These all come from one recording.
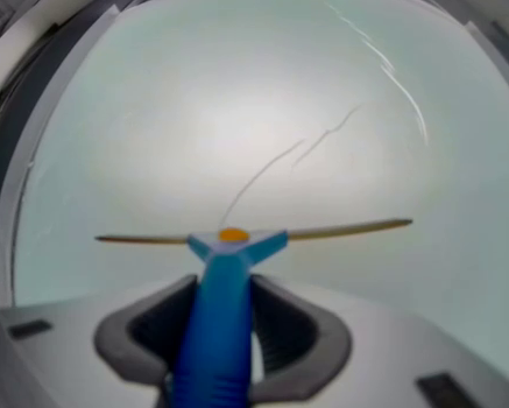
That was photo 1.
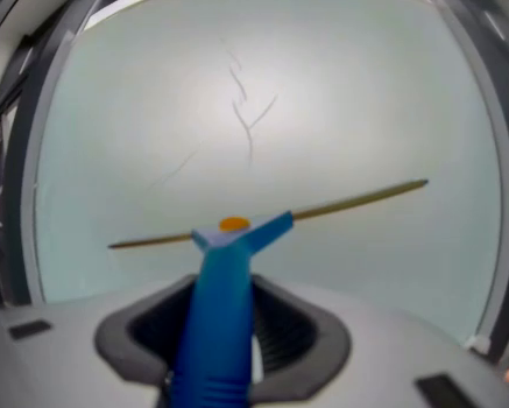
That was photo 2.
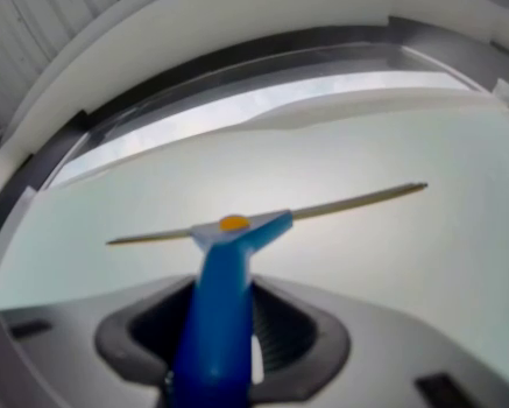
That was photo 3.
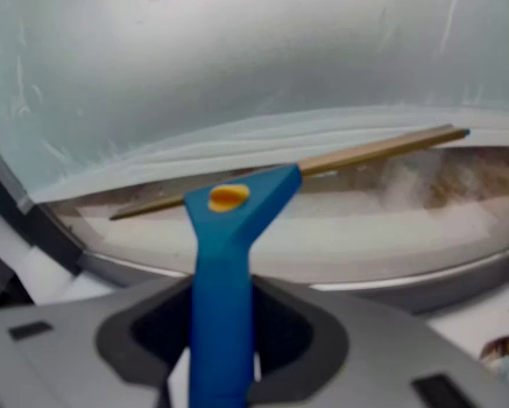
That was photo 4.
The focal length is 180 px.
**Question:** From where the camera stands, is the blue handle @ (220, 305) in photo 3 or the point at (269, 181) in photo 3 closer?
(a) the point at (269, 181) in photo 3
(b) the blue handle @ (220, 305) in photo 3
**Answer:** b

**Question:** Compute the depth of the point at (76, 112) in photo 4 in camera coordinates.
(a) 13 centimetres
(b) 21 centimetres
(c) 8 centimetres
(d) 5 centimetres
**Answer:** a

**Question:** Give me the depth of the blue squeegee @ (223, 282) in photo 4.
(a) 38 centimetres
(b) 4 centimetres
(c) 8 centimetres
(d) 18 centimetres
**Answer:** c

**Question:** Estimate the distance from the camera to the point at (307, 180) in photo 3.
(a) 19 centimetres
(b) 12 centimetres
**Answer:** a

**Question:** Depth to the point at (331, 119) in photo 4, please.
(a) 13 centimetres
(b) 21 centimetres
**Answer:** a

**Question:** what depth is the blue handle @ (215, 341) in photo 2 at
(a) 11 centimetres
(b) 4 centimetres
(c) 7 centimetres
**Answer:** c

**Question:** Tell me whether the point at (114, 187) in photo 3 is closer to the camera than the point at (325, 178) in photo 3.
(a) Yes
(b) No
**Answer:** b

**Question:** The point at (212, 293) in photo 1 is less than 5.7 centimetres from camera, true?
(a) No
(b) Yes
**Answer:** a

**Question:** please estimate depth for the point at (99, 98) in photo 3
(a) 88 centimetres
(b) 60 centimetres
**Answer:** b

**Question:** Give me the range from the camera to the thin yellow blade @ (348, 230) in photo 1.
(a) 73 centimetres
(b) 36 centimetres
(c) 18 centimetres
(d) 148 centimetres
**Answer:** c

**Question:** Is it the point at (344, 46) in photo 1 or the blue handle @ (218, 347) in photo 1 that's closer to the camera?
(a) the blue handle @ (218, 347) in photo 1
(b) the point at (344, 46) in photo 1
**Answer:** a

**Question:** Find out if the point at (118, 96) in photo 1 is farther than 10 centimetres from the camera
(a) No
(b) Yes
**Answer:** b

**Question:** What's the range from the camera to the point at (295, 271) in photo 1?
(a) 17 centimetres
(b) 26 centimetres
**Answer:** a

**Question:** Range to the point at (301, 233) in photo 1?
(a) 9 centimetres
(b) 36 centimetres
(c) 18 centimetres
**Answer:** c

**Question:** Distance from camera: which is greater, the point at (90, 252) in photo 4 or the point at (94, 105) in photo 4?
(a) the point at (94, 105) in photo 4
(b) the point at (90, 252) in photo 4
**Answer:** b

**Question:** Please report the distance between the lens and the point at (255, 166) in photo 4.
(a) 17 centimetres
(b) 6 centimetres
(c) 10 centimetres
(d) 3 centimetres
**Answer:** a

